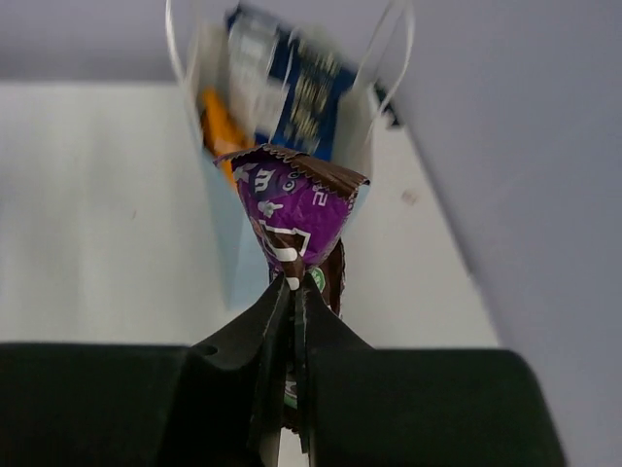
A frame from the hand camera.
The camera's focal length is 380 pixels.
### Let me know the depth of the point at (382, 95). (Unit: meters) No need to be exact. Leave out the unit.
0.73

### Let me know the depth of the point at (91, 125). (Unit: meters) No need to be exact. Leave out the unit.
0.56

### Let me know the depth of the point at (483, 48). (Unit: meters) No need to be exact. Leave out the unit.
0.56

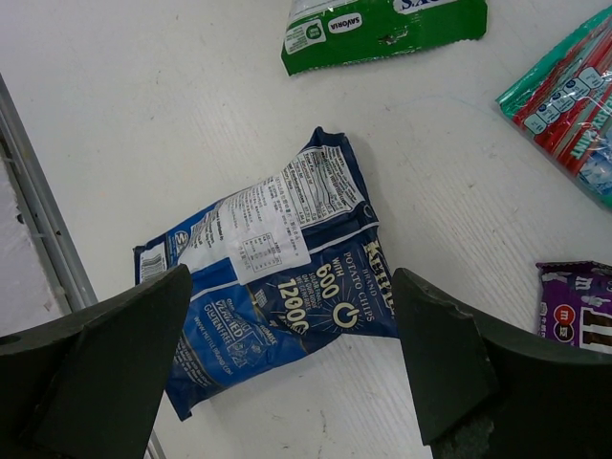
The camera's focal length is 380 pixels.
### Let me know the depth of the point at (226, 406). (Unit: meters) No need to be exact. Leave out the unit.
0.29

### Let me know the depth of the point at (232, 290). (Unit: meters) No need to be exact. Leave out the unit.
0.25

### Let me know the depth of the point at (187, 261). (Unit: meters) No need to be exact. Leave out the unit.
0.26

